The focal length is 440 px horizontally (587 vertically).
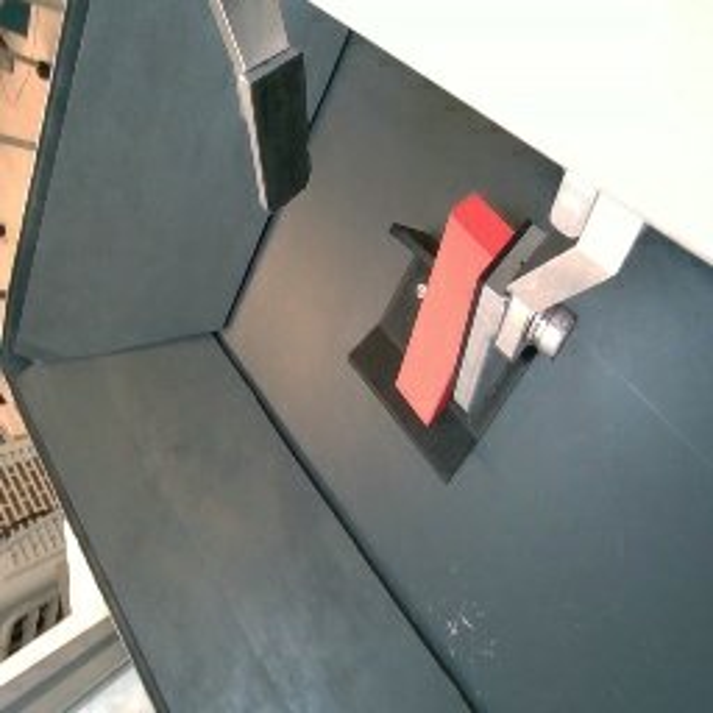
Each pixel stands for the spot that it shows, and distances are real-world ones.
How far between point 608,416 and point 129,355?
49.5cm

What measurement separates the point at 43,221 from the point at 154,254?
4.31 inches

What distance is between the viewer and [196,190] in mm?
446

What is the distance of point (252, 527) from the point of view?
1.453 feet

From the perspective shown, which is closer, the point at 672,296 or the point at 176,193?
the point at 672,296

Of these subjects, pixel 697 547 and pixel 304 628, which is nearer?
pixel 697 547

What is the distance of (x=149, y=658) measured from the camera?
1.312 feet

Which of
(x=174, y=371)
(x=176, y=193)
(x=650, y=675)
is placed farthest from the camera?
(x=174, y=371)

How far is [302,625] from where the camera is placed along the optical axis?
1.349 feet

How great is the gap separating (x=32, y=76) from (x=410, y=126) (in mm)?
3016

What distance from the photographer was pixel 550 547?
13.87 inches

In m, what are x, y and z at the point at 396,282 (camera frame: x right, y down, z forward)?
(0.045, -0.051, 0.404)

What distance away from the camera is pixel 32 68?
245.8cm

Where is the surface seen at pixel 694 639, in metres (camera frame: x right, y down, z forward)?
(0.247, 0.151, 0.308)

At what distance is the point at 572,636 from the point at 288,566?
0.836 ft

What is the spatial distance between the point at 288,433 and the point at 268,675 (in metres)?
0.180

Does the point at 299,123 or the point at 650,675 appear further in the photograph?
the point at 650,675

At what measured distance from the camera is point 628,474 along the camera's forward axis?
0.321 meters

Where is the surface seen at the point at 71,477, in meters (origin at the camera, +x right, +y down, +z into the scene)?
(-0.295, 0.097, 0.459)

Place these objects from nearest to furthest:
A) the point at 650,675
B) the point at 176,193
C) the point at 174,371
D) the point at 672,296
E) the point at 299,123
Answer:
the point at 299,123
the point at 672,296
the point at 650,675
the point at 176,193
the point at 174,371

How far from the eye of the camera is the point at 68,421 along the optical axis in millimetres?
482

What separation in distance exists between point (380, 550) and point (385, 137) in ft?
0.980

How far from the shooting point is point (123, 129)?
416 millimetres
